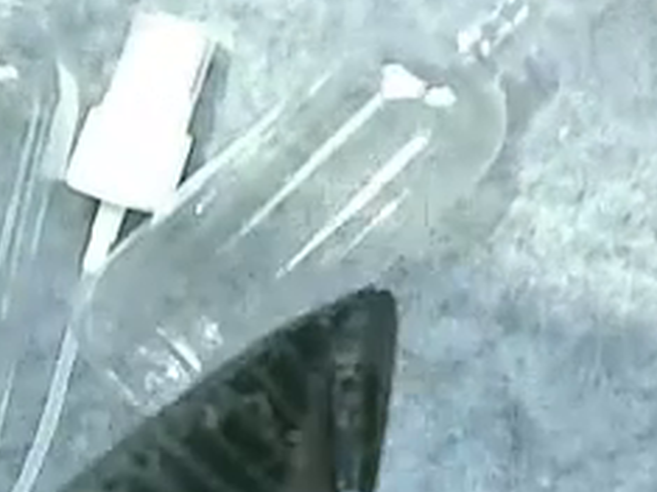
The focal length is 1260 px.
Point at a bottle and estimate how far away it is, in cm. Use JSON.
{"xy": [348, 177], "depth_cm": 28.1}
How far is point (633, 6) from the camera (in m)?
0.28
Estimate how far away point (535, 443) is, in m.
0.28
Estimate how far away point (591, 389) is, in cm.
28.0
